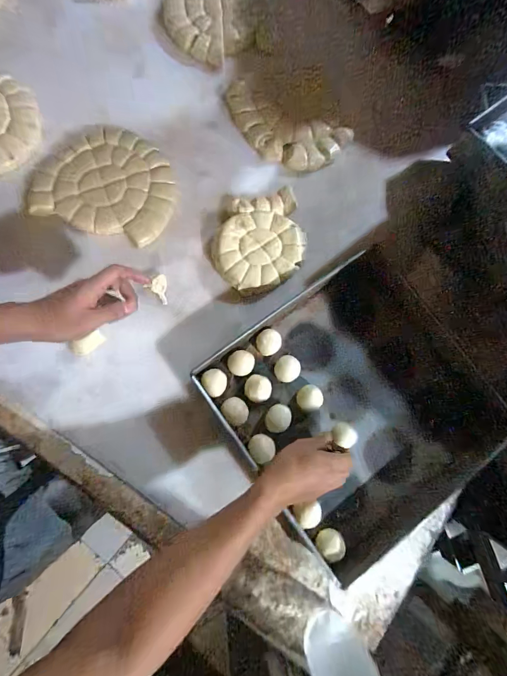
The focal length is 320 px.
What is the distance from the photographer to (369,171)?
646 millimetres

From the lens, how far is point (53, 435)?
53.5 centimetres

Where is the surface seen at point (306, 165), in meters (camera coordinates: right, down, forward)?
(0.111, -0.361, 0.664)

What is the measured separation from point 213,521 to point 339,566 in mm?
234

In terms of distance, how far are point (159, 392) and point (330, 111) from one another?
78.9 cm

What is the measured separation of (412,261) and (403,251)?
0.023 meters

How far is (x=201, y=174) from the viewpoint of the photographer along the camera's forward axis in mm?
642

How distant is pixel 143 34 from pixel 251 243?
55.0 centimetres

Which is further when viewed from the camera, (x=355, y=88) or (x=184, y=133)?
(x=355, y=88)

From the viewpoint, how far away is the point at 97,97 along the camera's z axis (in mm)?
815

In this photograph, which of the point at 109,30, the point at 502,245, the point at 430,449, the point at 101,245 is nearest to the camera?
the point at 502,245

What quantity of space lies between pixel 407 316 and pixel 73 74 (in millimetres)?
940

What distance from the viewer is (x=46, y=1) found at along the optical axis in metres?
0.691

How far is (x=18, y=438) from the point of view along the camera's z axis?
52.3 cm

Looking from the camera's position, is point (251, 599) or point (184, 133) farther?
point (184, 133)

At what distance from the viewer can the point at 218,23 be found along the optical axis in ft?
2.150

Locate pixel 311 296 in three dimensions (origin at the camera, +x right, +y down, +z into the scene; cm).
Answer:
(11.0, -8.0, 60.3)

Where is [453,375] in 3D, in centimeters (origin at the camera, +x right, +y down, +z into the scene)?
(33.8, 6.2, 53.7)

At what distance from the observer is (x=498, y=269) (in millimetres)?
498

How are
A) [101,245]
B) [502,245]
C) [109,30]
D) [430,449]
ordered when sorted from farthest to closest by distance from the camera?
[109,30]
[101,245]
[430,449]
[502,245]

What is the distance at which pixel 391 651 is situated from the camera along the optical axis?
3.967ft

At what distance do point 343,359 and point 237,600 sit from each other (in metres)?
0.431

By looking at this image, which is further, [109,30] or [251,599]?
[109,30]
